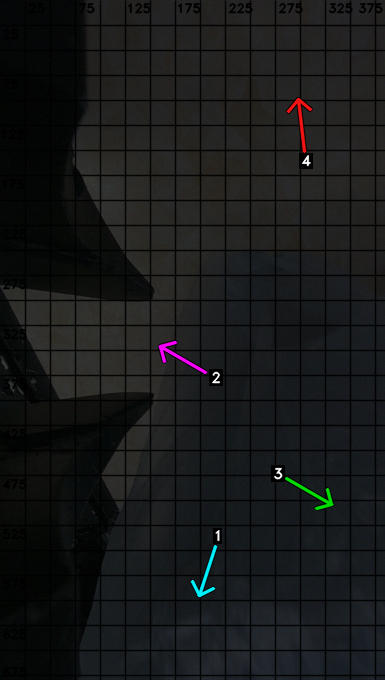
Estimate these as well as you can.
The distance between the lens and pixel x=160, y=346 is 0.349 m.
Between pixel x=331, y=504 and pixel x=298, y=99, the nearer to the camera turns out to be pixel x=331, y=504.
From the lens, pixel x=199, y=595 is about 0.083 m away.
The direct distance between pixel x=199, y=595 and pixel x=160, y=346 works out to 0.275 m.
